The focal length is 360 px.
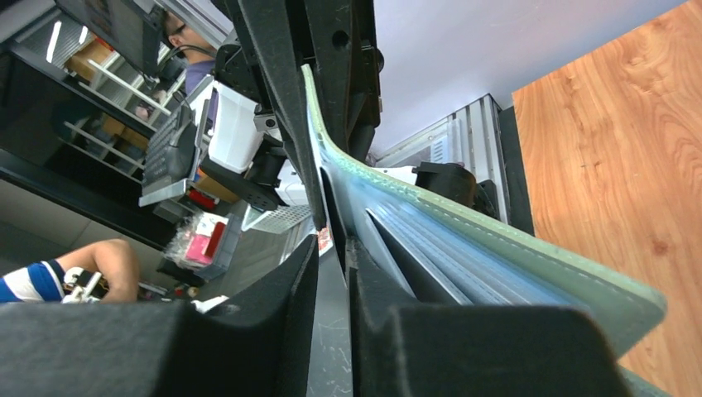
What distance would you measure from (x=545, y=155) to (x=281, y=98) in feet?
1.518

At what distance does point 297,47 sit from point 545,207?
0.419 meters

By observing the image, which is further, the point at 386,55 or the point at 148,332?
the point at 386,55

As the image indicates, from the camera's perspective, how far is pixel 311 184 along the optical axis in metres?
0.159

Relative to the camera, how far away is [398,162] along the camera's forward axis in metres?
0.766

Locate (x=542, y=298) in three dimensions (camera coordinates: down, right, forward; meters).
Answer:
(0.029, 0.055, 0.100)

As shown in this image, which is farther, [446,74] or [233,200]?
[233,200]

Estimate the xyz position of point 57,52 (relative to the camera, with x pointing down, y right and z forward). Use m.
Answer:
(-1.475, -2.971, 3.613)

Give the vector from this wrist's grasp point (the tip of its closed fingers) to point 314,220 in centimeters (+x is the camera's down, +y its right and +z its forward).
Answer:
(-0.8, -0.9, 1.5)

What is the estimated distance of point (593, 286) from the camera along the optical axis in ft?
0.294

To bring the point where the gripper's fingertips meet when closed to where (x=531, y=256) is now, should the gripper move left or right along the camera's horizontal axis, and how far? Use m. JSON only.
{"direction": "right", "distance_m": 0.056}

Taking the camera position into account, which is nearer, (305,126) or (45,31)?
(305,126)

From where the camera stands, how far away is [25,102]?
3.627 metres

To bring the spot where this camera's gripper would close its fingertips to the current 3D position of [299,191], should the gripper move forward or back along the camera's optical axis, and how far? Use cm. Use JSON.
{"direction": "forward", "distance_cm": 33.8}

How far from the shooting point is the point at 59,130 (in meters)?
3.818

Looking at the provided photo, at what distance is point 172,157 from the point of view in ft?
1.806

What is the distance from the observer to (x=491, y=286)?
0.361ft

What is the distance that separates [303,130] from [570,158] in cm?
44.8

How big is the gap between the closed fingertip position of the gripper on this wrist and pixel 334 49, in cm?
8.6

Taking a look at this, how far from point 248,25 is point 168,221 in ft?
15.635

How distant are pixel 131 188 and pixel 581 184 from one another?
15.609 ft

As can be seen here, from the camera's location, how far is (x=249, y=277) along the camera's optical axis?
297.0 cm

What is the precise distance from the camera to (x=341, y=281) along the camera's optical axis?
68.4cm

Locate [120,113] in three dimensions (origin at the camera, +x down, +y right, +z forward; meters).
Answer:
(-0.918, -2.520, 3.918)

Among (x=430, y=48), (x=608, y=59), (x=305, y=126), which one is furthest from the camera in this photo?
(x=430, y=48)

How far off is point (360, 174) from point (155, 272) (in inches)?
175.90

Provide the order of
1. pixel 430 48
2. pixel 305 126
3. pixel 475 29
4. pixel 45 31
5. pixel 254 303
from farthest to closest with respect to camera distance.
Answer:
1. pixel 45 31
2. pixel 430 48
3. pixel 475 29
4. pixel 305 126
5. pixel 254 303
